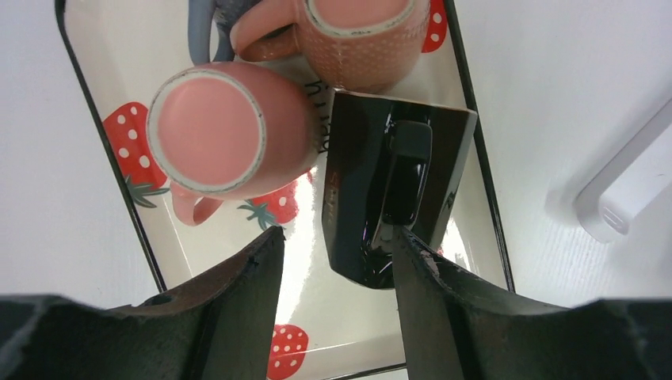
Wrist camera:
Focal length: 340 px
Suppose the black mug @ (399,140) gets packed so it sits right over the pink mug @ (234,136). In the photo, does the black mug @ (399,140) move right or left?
Left.

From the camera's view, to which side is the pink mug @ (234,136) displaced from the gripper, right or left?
Left.

